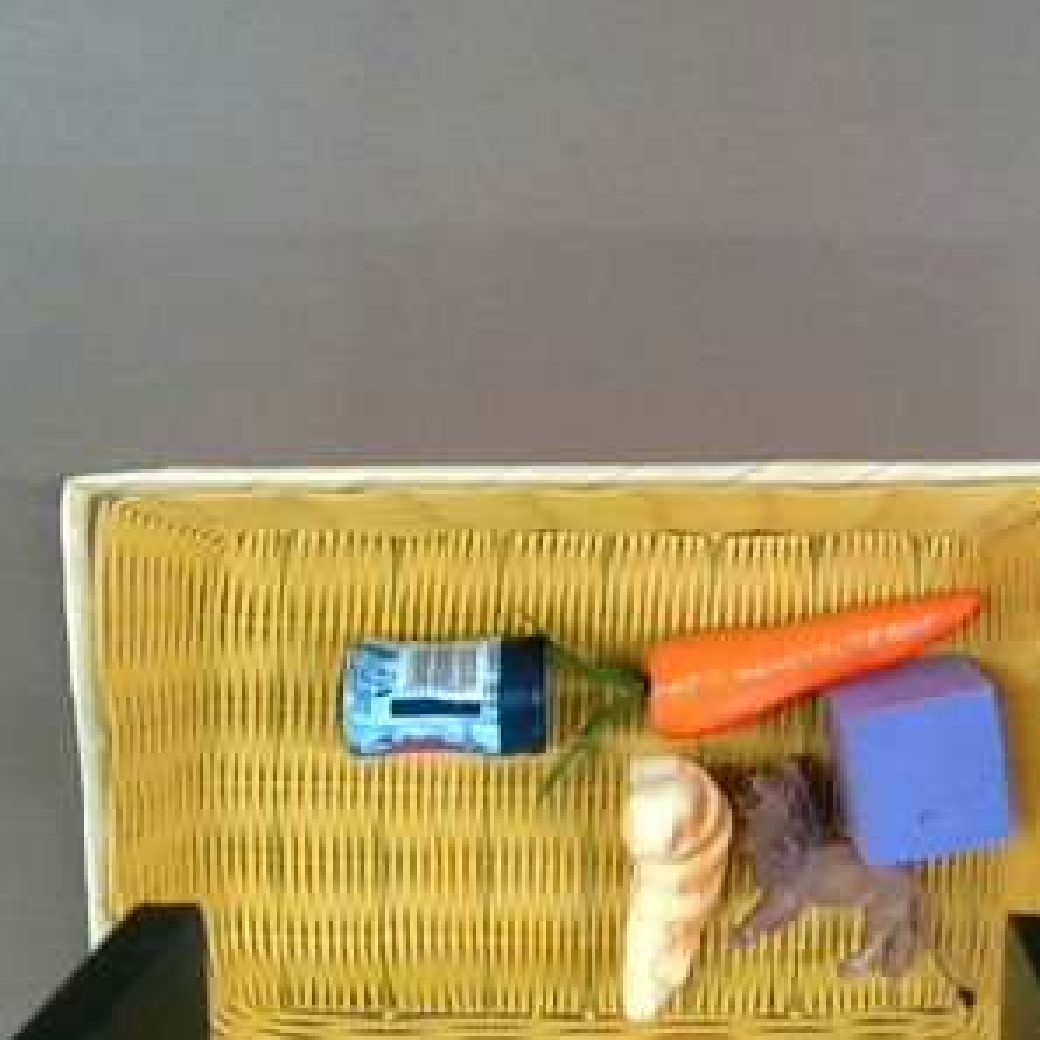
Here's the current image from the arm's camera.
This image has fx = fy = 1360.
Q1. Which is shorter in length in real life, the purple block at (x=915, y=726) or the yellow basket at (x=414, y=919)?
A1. the purple block

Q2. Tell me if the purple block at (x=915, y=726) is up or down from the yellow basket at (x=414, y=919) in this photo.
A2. up

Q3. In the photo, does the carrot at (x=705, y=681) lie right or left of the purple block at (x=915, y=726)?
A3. left

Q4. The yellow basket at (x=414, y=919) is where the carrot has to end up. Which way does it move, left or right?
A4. left

